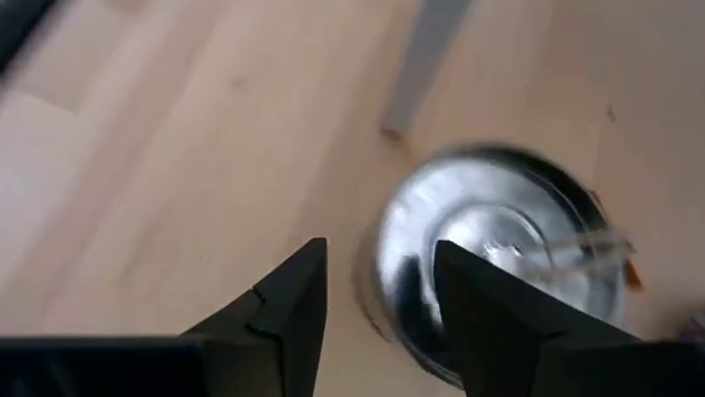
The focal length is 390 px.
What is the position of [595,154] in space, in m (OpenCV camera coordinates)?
(0.140, -0.026, 0.226)

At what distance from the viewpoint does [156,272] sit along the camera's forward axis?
0.199 m

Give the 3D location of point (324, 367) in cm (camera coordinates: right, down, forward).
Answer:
(-1.4, 8.2, 19.1)

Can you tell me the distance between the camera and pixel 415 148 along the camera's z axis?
0.727 ft

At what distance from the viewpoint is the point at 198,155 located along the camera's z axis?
21.5cm

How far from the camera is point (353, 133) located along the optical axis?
22.2cm

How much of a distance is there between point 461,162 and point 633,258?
149 millimetres

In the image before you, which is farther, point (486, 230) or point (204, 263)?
point (204, 263)

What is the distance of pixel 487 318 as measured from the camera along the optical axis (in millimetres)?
75

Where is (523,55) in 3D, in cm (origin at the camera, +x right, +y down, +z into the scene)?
(10.5, -8.8, 24.0)

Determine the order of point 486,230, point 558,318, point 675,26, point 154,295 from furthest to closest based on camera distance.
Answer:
point 675,26
point 154,295
point 486,230
point 558,318

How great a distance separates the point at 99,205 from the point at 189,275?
0.063m

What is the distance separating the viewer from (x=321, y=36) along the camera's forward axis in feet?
0.775

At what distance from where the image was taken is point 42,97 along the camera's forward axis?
22.0 centimetres

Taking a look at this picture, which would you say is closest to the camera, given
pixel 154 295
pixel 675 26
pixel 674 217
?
pixel 154 295

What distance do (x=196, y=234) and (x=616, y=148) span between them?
24.1cm

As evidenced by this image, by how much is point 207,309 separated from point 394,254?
0.120m

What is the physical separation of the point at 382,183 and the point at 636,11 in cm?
20.4

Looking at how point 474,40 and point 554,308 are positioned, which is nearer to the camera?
point 554,308

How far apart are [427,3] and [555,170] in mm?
166

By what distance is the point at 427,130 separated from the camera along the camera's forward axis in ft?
0.737

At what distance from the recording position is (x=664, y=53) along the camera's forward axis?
0.801ft

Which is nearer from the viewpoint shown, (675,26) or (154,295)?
(154,295)
